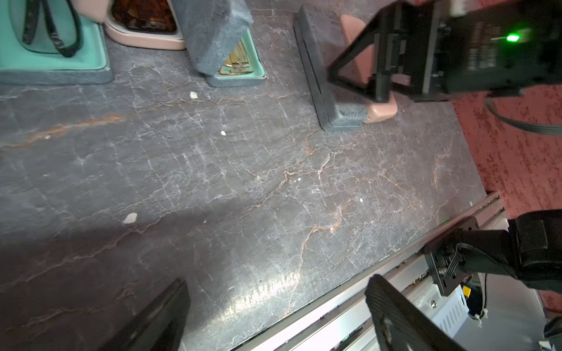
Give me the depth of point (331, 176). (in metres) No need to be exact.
0.25
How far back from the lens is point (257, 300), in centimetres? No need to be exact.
18
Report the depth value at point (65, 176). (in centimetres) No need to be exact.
14
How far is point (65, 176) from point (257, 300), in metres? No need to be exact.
0.17
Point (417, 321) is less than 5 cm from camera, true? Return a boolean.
false
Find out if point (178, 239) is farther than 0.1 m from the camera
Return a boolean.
true
